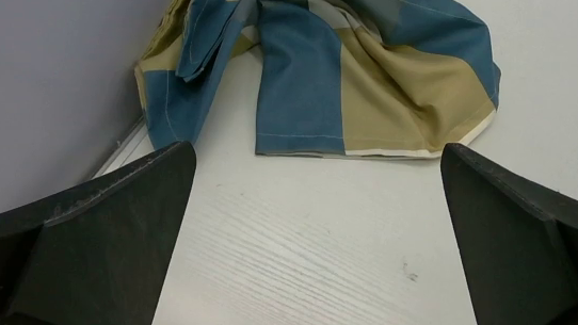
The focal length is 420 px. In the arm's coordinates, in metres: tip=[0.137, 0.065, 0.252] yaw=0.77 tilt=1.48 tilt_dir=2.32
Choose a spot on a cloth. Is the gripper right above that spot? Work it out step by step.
Cloth: at (304, 96)
Going straight down, the gripper lands at: (283, 283)
Offset right in the picture ≈ 0.009 m
Offset up in the picture ≈ 0.180 m
Picture right, in the arm's axes = (cos(yaw), sin(yaw)) = (cos(0.77), sin(0.77)) = (0.718, 0.696)
Picture up, in the arm's axes = (-sin(yaw), cos(yaw)) = (-0.696, 0.718)
Move = offset right · picture right + offset up · picture up = 0.009 · (0.718, 0.696) + 0.180 · (-0.696, 0.718) = (-0.119, 0.136) m
New position = tip + move = (0.137, 0.065) + (-0.119, 0.136) = (0.018, 0.201) m
Length of the move = √((-0.119)² + 0.136²) = 0.181 m
Lined up (within 0.02 m)? 0.181 ≥ 0.02, so no
